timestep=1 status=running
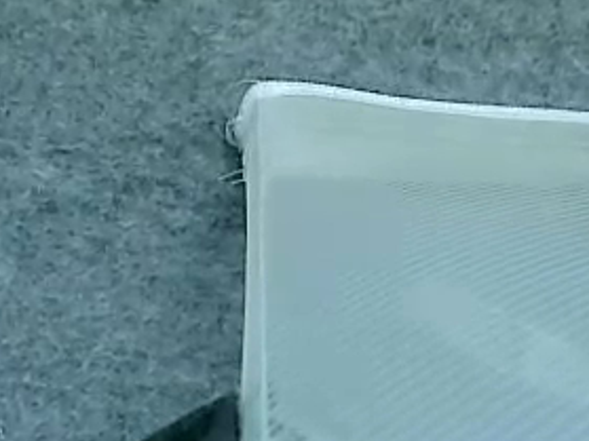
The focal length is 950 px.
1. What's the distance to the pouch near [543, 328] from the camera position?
0.257 m
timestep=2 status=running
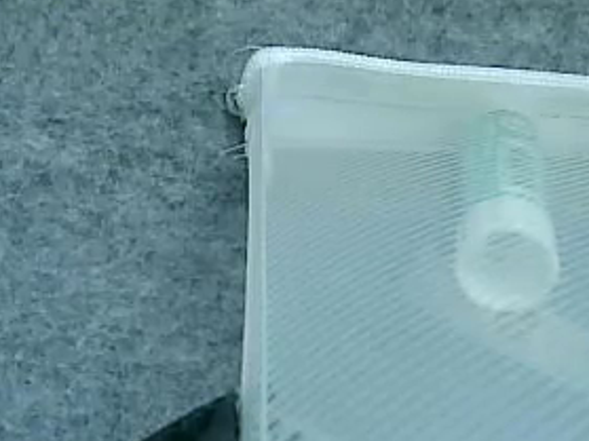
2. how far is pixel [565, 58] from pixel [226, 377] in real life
0.125 m
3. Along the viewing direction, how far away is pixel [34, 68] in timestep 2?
0.259 m
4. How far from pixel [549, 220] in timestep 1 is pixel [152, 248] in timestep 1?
0.109 m
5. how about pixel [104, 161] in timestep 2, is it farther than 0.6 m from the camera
no
